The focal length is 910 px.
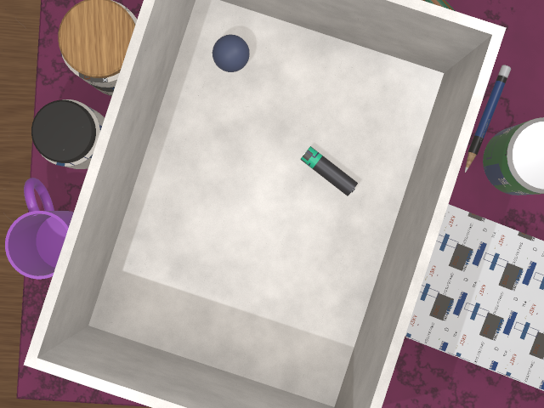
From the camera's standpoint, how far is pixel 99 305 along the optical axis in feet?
3.249

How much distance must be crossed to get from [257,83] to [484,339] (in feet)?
1.201

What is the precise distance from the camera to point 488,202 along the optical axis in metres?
0.994

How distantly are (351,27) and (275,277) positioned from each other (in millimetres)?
278

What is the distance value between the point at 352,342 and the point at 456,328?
11.2 cm

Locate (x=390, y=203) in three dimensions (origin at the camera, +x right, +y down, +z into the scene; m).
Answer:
(0.129, 0.000, 0.991)

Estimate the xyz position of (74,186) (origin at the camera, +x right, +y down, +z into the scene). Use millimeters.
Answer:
(-216, -19, 994)

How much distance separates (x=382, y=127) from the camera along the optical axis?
99.2 centimetres

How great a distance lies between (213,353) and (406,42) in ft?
1.271

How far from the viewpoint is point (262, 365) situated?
99.0 cm

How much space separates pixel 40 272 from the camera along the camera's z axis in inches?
36.24

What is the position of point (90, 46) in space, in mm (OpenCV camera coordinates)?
(-171, -149, 859)

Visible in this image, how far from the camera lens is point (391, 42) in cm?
92.9

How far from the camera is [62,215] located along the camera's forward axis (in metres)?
0.909

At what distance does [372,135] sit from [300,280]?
17.6 cm

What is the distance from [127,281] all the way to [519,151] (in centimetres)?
43.2

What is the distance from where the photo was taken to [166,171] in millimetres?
991

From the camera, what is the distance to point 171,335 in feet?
3.248
